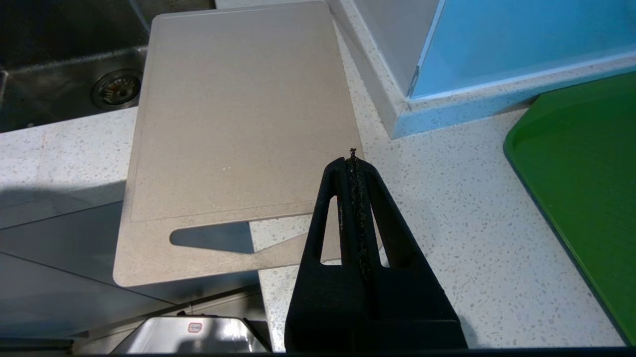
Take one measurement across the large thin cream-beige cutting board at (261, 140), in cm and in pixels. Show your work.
Real span ≈ 24.9 cm
Edge pixels: (132, 151), (357, 132)
Apparent span = √((357 − 132)² + (151 − 132)²) = 226 px
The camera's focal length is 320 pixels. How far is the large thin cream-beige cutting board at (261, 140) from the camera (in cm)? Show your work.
Depth = focal length × real span / apparent span = 320 × 24.9 / 226 = 35.3 cm
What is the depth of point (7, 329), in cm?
75.3
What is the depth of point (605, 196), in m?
0.31
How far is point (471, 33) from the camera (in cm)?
25.8
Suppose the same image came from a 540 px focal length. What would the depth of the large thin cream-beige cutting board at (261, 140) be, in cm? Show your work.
Depth = focal length × real span / apparent span = 540 × 24.9 / 226 = 59.5 cm
